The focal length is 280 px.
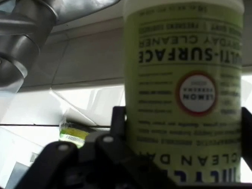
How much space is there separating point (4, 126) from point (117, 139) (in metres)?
0.530

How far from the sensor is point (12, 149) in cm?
64.1

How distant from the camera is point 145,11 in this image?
136 millimetres

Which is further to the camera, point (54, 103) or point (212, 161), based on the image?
point (54, 103)

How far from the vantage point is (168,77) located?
12.9cm

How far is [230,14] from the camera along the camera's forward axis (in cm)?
13.4

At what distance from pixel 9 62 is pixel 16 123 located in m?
0.283

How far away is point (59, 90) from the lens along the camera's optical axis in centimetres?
36.0

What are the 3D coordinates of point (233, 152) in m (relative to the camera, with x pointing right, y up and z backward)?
(0.051, -0.027, -0.131)

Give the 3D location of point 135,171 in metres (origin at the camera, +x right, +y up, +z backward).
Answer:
(0.003, -0.026, -0.093)

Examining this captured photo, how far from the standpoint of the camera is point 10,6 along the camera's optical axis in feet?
1.183

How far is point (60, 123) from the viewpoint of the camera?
46.6 centimetres

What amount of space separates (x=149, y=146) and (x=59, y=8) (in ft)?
0.863

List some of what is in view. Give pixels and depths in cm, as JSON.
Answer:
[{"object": "yellow bottle", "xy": [185, 60], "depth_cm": 12.7}]

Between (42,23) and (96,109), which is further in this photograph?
(96,109)

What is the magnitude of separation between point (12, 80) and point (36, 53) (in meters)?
0.054

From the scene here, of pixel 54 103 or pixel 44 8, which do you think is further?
pixel 54 103

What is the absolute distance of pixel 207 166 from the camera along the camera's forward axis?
12.5 cm
